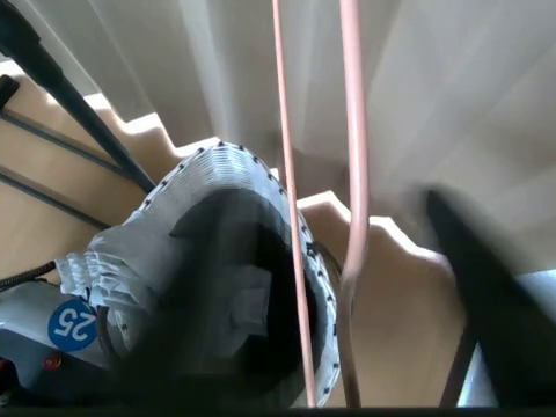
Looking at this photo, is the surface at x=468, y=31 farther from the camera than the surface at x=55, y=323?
No
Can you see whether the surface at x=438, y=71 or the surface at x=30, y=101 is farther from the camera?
The surface at x=30, y=101
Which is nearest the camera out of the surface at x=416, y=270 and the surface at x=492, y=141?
The surface at x=492, y=141
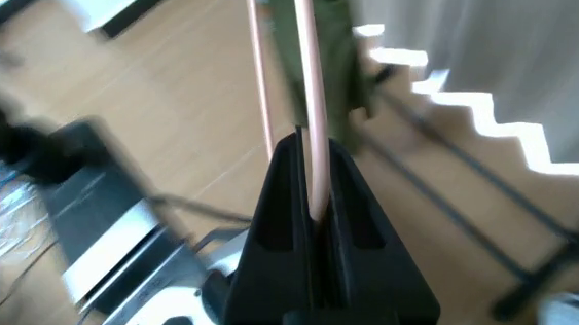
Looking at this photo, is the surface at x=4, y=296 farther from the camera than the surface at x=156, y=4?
No
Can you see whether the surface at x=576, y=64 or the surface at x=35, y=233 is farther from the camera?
The surface at x=35, y=233
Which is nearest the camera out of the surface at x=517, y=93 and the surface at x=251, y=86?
The surface at x=517, y=93
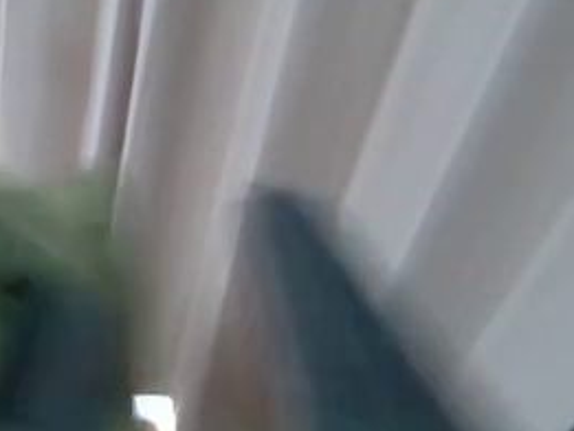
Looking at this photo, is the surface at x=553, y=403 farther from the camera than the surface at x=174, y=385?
No
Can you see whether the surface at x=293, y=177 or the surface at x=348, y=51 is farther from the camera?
The surface at x=293, y=177
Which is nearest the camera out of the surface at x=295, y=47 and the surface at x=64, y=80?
The surface at x=295, y=47
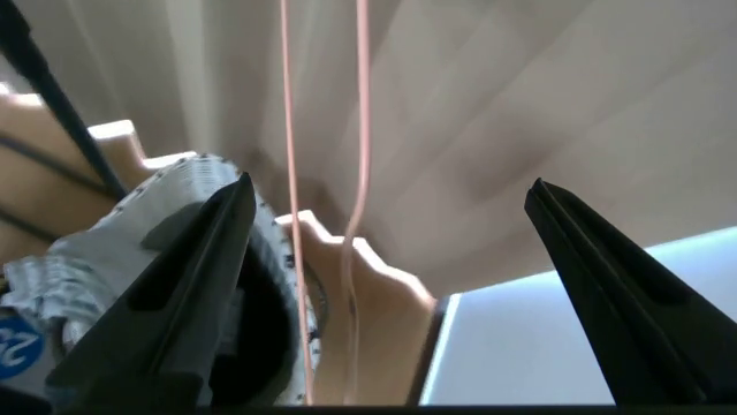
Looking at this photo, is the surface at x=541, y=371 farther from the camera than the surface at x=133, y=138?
No
